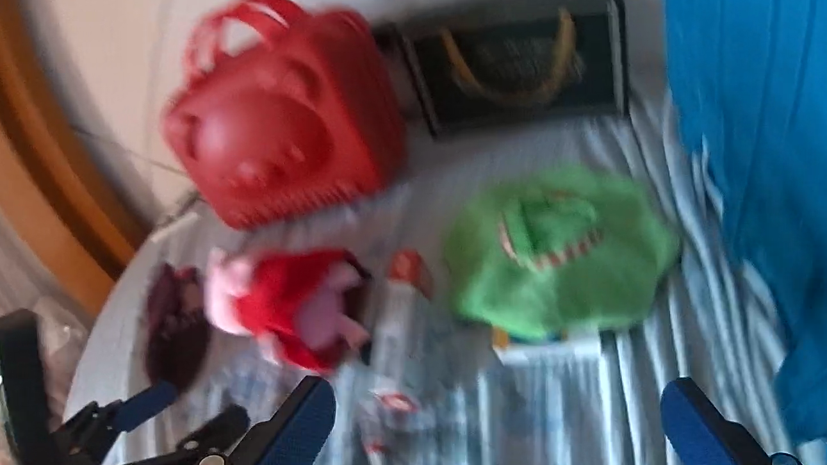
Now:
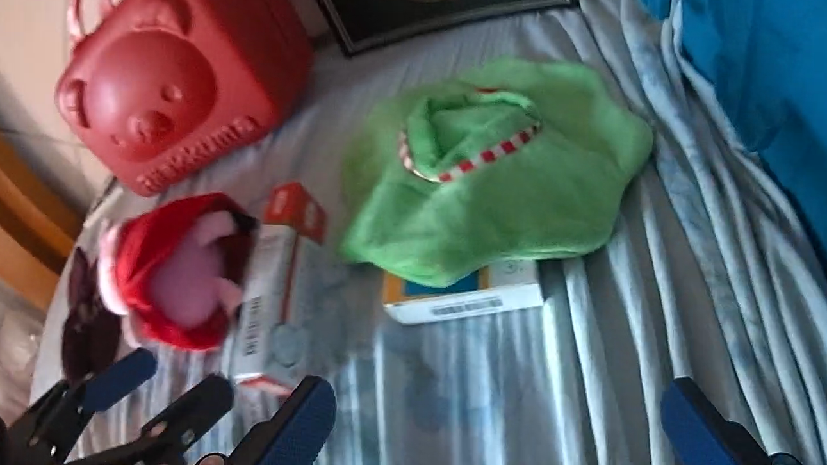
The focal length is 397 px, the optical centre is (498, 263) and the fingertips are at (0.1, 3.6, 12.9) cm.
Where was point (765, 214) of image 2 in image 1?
[751, 303]
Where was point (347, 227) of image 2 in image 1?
[460, 291]
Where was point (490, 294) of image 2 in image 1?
[566, 347]
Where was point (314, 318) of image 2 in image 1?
[427, 355]
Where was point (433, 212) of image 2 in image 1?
[531, 289]
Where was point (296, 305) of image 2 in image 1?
[418, 345]
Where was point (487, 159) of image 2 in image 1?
[568, 255]
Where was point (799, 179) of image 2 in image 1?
[777, 277]
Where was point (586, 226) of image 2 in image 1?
[632, 305]
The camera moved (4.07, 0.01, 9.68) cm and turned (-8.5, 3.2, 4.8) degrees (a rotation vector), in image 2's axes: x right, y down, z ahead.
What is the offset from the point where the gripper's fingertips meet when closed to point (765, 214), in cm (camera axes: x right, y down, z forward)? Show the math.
Same point in image 1: (751, 303)
Lens distortion: too large to triangulate
Estimated depth: about 16.8 cm
Right of the camera: about 13.7 cm
Down from the camera: about -2.5 cm
Offset = (right, down, depth) - fingertips = (13.7, -2.5, 16.8) - (0.1, 3.6, 12.9) = (13.6, -6.1, 3.9) cm
Between the fingers? no
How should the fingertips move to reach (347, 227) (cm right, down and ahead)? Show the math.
Same point in image 1: (460, 291)
Lens distortion: too large to triangulate
Estimated depth: about 23.7 cm
Right of the camera: about -9.5 cm
Down from the camera: about -2.3 cm
Offset = (right, down, depth) - fingertips = (-9.5, -2.3, 23.7) - (0.1, 3.6, 12.9) = (-9.6, -5.9, 10.8) cm
Between the fingers? no
